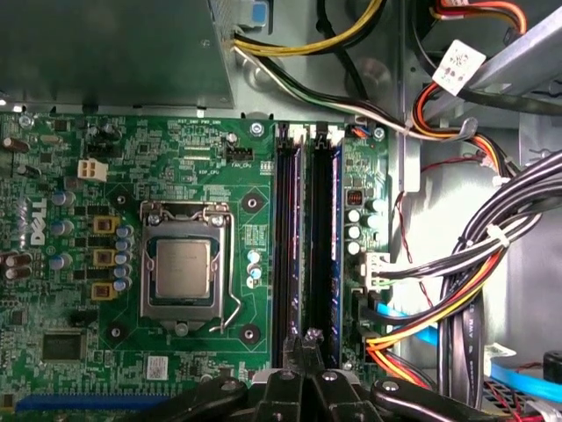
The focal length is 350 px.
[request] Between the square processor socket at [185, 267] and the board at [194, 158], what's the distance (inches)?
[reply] Around 2.5 in, point to point.
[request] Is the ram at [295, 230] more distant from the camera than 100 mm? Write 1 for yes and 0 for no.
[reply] 1
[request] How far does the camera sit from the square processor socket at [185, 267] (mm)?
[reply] The depth is 193 mm.
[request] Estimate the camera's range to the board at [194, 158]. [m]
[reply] About 0.202 m.
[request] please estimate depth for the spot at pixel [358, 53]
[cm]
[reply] 22.0 cm.
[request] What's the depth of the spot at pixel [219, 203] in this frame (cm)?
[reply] Depth: 19.9 cm.
